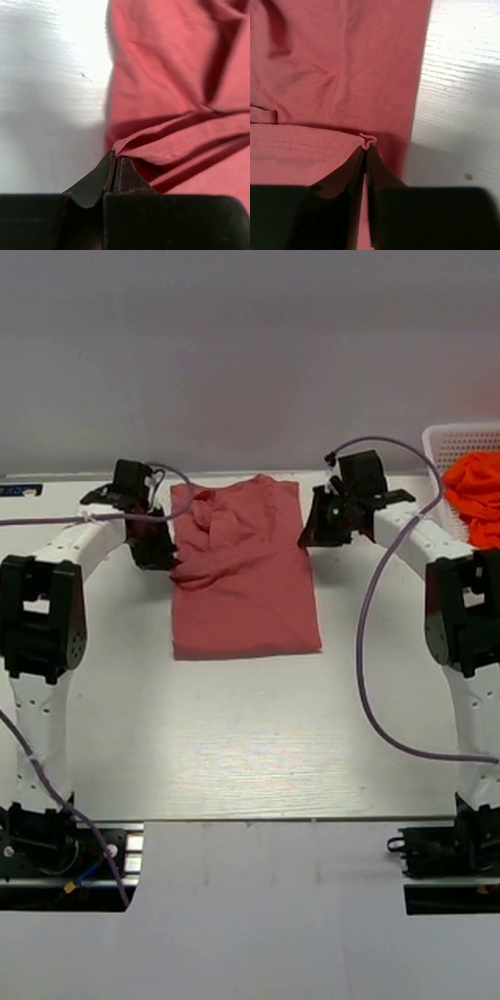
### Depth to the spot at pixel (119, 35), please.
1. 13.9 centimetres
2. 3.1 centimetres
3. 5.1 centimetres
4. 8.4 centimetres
1

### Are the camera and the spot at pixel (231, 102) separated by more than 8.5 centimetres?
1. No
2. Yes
2

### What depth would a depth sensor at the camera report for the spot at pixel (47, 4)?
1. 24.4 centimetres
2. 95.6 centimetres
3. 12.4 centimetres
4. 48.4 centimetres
3

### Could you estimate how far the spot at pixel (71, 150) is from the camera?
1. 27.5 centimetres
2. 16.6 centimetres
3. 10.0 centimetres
2

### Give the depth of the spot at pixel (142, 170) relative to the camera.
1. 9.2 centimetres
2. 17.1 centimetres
2

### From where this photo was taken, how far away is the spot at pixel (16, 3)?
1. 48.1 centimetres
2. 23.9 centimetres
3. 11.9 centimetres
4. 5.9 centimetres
3

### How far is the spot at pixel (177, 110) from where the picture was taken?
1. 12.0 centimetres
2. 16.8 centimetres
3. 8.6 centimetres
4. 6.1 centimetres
2

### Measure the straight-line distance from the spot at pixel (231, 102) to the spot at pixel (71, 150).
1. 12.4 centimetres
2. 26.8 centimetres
1

